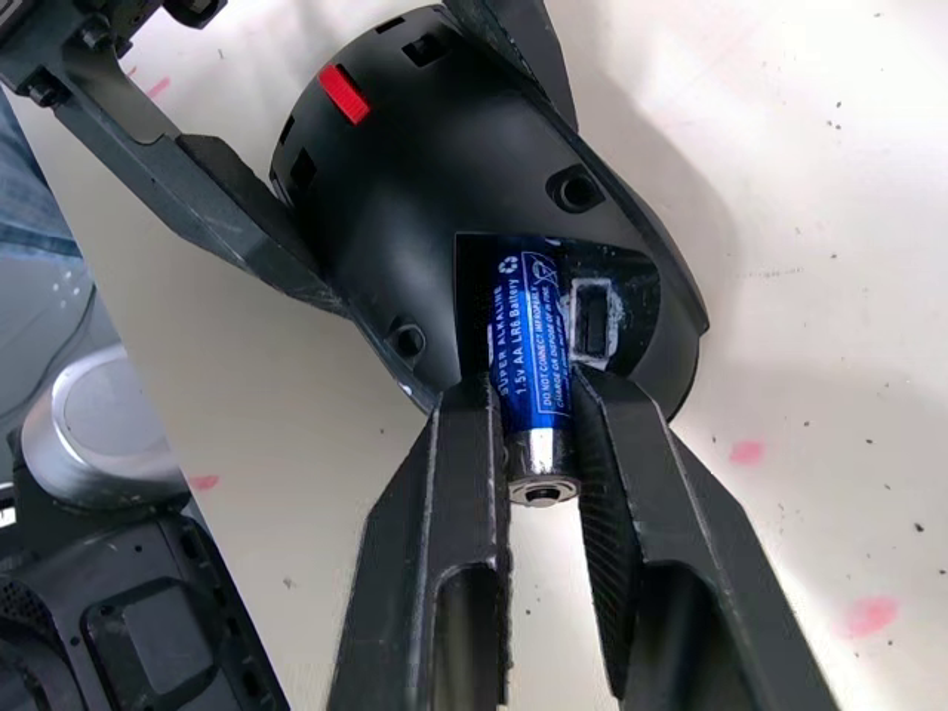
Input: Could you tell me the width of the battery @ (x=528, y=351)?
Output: 0.013 m
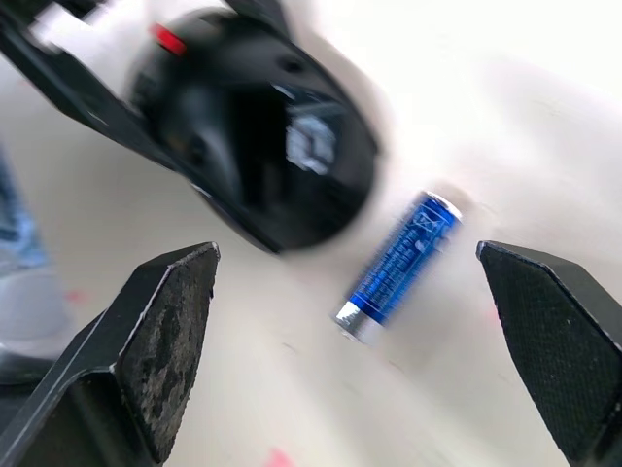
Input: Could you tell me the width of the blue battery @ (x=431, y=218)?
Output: 0.014 m
